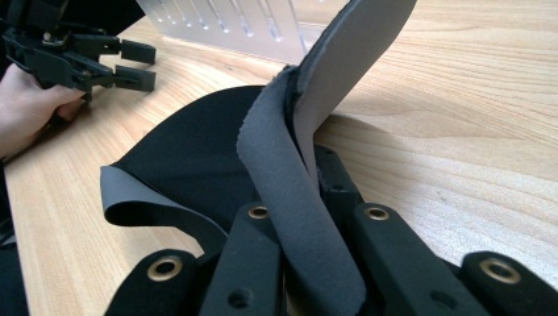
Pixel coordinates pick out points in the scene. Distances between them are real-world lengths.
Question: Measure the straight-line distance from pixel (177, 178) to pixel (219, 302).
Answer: 6.7 inches

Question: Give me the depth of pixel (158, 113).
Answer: 11.7 inches

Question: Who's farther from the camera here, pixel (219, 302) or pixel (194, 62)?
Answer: Pixel (194, 62)

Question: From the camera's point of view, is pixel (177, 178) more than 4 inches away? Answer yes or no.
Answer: Yes

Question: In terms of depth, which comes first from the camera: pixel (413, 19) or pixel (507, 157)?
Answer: Pixel (507, 157)

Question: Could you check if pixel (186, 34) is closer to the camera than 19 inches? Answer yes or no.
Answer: Yes

